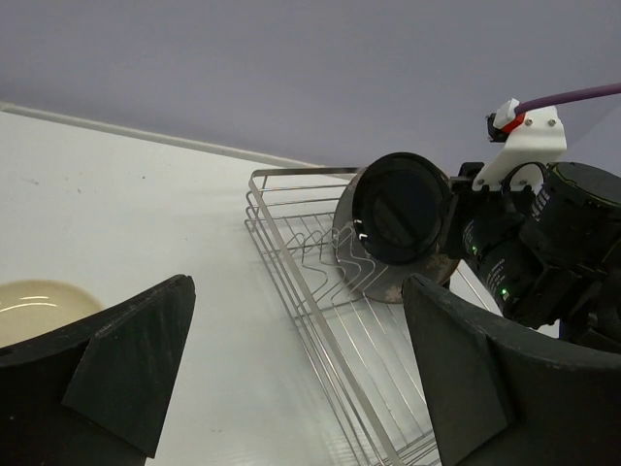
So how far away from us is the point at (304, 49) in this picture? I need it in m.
0.590 m

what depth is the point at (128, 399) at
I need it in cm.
9.8 cm

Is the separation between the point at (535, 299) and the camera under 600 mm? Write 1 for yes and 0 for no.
1

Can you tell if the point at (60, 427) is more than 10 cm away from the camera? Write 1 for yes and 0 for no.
0

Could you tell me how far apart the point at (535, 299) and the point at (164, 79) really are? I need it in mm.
578 mm

